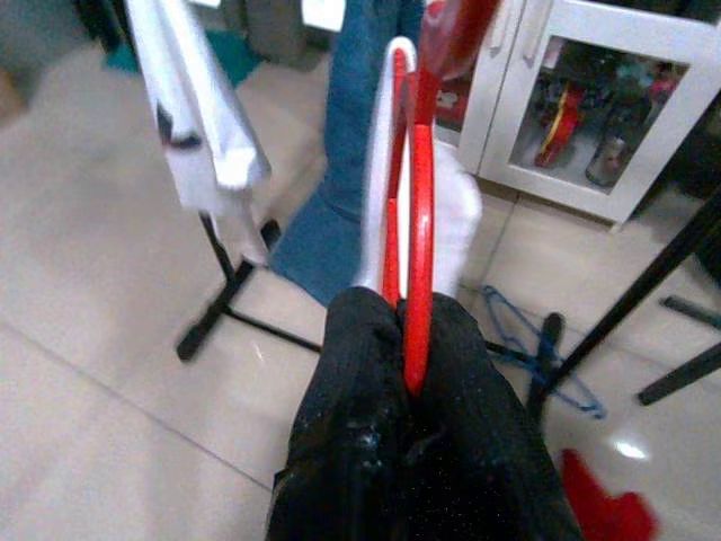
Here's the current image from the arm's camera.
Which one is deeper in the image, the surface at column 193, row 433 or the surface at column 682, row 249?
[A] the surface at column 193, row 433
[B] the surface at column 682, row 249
A
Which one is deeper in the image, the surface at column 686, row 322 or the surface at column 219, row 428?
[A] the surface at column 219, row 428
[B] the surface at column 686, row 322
B
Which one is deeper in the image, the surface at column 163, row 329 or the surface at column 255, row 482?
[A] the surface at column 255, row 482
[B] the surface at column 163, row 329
B
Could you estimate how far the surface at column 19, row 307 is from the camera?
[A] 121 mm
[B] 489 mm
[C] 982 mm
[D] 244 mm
C
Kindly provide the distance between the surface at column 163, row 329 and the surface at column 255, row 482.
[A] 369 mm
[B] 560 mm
A
